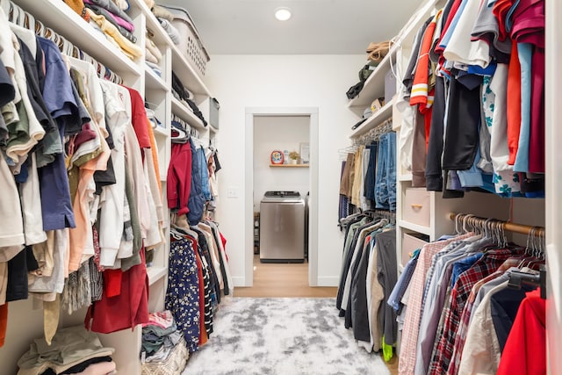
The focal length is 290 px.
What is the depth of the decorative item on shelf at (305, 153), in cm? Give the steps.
Endpoints: (304, 142), (304, 163)
Physical size ~ 35.6 cm
Apparent size = 163 - 142 = 21 px
Distance = focal length * physical size / apparent size = 290 * 35.6 / 21 = 491.6 cm
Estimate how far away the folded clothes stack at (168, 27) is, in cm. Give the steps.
Endpoints: (154, 5), (180, 43)
Physical size ~ 29.9 cm
Apparent size = sqrt((180 - 154)**2 + (43 - 5)**2) = 46 px
Distance = focal length * physical size / apparent size = 290 * 29.9 / 46 = 188.5 cm
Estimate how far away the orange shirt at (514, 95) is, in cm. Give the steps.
Endpoints: (513, 40), (513, 164)
Physical size ~ 31.2 cm
Apparent size = 164 - 40 = 124 px
Distance = focal length * physical size / apparent size = 290 * 31.2 / 124 = 73.0 cm
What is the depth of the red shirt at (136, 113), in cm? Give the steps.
Endpoints: (133, 88), (145, 148)
Physical size ~ 26.9 cm
Apparent size = sqrt((145 - 133)**2 + (148 - 88)**2) = 61 px
Distance = focal length * physical size / apparent size = 290 * 26.9 / 61 = 127.9 cm
